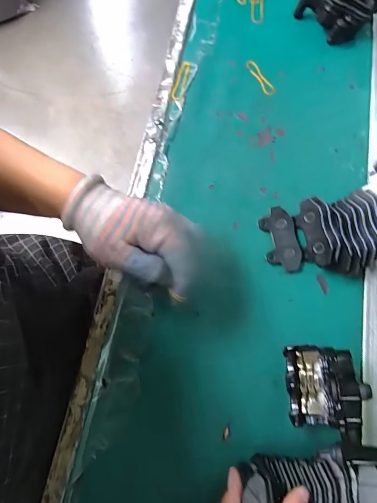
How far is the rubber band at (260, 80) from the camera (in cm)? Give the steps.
Endpoints: (247, 61), (272, 94)
Physical size ≈ 5.6 cm
Apparent size = √((272 − 247)² + (94 − 61)²) = 41 px
Focal length ≈ 320 px
Distance from the camera = focal length × physical size / apparent size = 320 × 5.6 / 41 = 43.7 cm
